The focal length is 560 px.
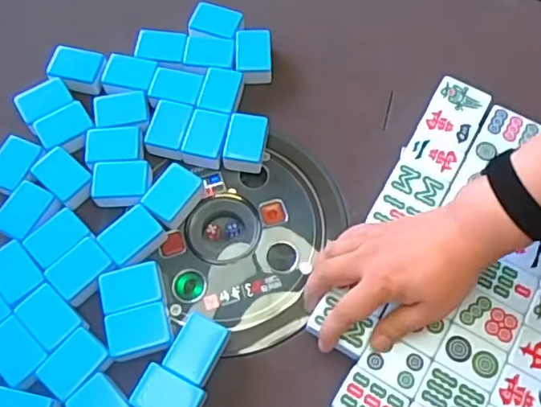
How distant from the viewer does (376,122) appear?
58.9 cm

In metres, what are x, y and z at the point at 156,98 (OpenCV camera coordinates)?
(-0.116, -0.106, 0.566)

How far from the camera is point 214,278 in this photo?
1.693 ft

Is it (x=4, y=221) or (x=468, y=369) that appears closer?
(x=468, y=369)

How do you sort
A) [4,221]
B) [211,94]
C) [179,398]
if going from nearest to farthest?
[179,398]
[4,221]
[211,94]

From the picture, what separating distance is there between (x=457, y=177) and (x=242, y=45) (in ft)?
0.84

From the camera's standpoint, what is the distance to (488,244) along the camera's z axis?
417 millimetres

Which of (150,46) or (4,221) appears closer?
(4,221)

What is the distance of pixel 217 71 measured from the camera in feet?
1.90

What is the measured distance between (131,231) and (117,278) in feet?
0.15

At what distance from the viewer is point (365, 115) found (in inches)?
23.39

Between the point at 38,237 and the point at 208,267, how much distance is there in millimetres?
156

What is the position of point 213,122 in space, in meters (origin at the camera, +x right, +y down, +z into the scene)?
(-0.056, -0.080, 0.558)

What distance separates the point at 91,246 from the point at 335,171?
0.24 metres

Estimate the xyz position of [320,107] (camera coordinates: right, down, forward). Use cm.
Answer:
(5.4, -10.2, 59.8)

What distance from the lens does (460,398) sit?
0.45m

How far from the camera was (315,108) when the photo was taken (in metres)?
0.60

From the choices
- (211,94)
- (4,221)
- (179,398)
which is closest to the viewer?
(179,398)

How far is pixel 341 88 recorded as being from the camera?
1.991 feet

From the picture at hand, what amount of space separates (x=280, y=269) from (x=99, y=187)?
0.19 meters

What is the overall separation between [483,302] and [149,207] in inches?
12.15

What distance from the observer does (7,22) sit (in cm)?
80.3
